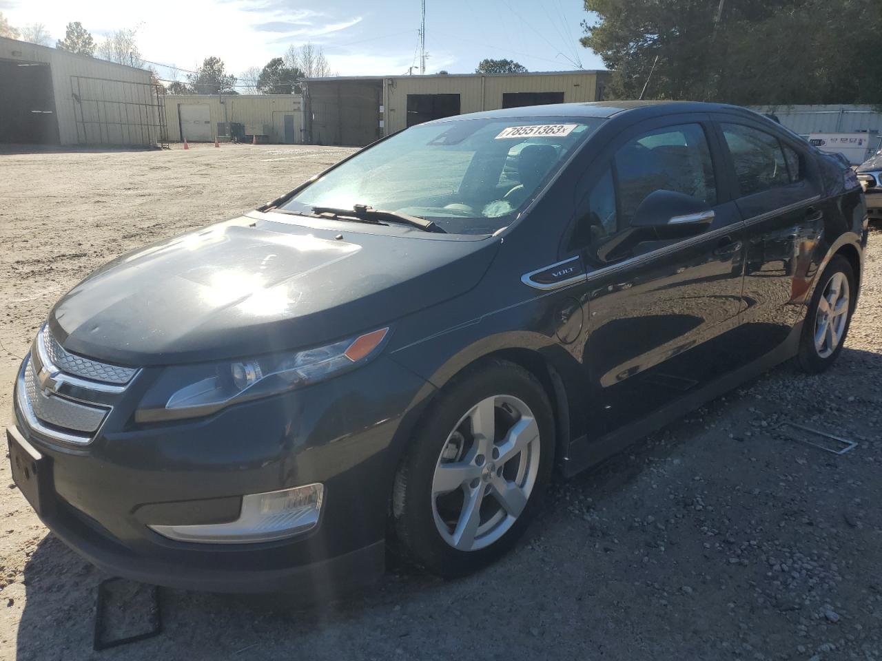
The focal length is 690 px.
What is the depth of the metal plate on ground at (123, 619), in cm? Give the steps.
Opposite edges: (116, 577), (116, 647)
Real size ≈ 24.0 cm
Size in pixels = 647 − 577 = 70 px
Distance = focal length × real size ÷ size in pixels = 690 × 24.0 ÷ 70 = 236.6 cm
